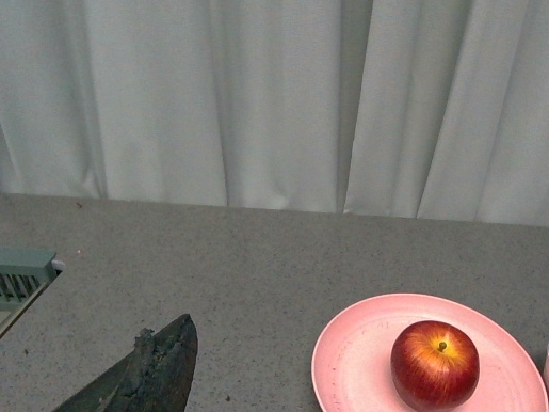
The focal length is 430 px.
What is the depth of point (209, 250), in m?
0.62
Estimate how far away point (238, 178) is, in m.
0.71
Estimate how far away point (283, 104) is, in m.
0.63
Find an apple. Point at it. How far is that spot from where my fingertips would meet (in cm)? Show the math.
Where the fingertips would meet: pixel (373, 330), depth ≈ 10.2 cm
Apple: pixel (434, 358), depth ≈ 36.9 cm
Ahead = object depth - fingertip depth = 36.9 - 10.2 = 26.7 cm
Right of the fingertips ≈ 8.0 cm
Down from the fingertips ≈ 7.3 cm
Total distance = √(ahead² + right² + down²) = √(26.7² + 8.0² + 7.3²) = 28.8 cm
